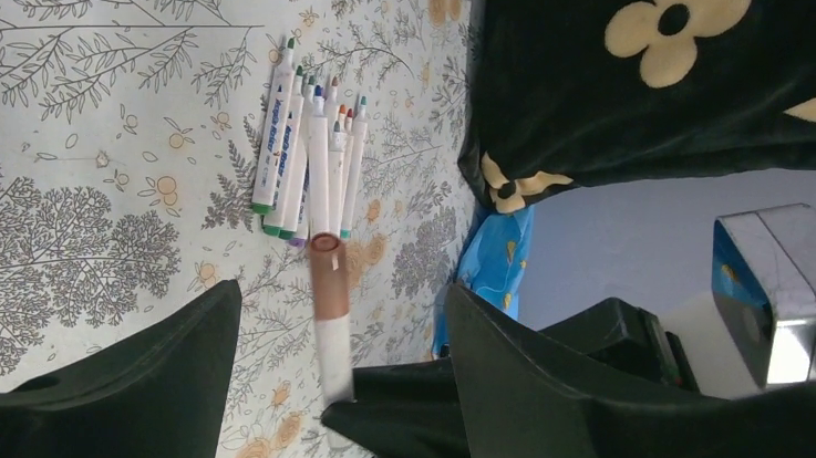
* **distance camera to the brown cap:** 156 millimetres
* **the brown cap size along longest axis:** 30 millimetres
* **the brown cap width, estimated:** 12 millimetres
